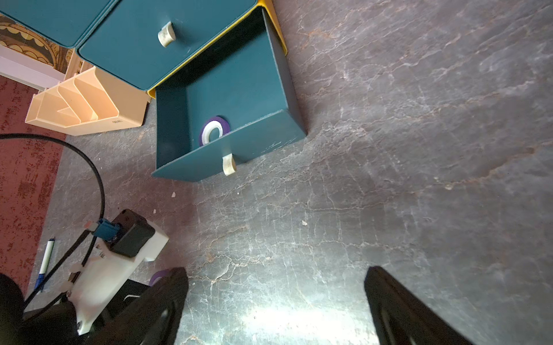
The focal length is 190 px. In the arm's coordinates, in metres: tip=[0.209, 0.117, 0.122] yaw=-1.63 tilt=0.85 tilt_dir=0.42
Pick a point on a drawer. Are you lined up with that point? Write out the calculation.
Drawer: pixel (233, 84)
Going straight down, the gripper lands at: (326, 253)
Gap right in the image ≈ -0.124 m
Gap up in the image ≈ 0.216 m
Image right, in the arm's axes = (cos(yaw), sin(yaw)) = (cos(-1.63), sin(-1.63)) = (-0.059, -0.998)
Image up, in the arm's axes = (-sin(yaw), cos(yaw)) = (0.998, -0.059)
Move = gap right × image right + gap up × image up = -0.124 × (-0.059, -0.998) + 0.216 × (0.998, -0.059) = (0.223, 0.111) m
Goal = tip + move = (0.209, 0.117) + (0.223, 0.111) = (0.432, 0.228) m
Length of the move = √(0.223² + 0.111²) = 0.249 m
Lined up (within 0.02 m)? 0.249 ≥ 0.02, so no
